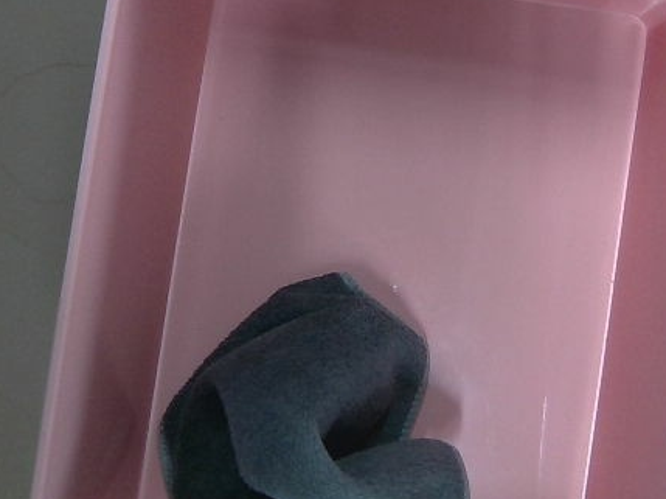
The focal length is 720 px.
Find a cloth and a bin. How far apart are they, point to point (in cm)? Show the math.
Cloth: at (314, 425), depth ≈ 27.9 cm
Bin: at (151, 176), depth ≈ 31.9 cm
Offset in the image plane ≈ 12.3 cm
Depth offset = 31.9 - 27.9 = 4.0 cm
Distance = sqrt(offset in the image plane^2 + depth offset^2) = sqrt(12.3^2 + 4.0^2) = 12.9 cm
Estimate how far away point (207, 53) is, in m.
0.365
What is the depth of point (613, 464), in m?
0.341
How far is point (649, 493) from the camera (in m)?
0.302
